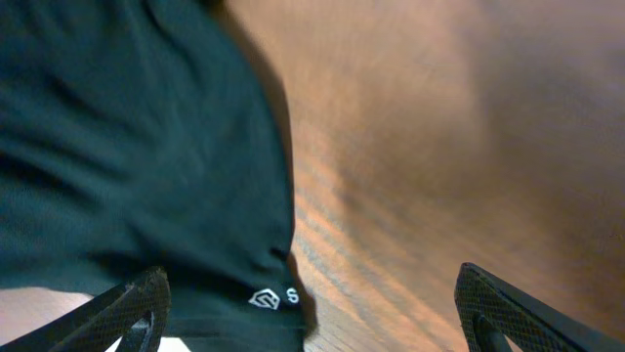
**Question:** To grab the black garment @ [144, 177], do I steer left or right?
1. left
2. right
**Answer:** 1

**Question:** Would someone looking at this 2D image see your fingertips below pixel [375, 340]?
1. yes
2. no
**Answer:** 2

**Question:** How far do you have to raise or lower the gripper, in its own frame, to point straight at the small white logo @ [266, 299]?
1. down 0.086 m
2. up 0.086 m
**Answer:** 1

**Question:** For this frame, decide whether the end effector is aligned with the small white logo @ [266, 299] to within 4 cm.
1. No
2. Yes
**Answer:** 1

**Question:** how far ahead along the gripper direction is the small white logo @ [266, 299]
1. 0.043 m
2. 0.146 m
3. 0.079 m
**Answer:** 3

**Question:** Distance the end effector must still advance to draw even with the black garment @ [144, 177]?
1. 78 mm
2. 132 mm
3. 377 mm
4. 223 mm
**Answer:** 2

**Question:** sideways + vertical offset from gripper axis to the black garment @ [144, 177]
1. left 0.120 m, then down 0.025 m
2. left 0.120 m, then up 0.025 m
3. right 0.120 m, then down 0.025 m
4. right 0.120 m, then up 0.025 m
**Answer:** 1

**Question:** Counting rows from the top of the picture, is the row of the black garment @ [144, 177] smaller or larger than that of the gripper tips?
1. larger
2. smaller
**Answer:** 2

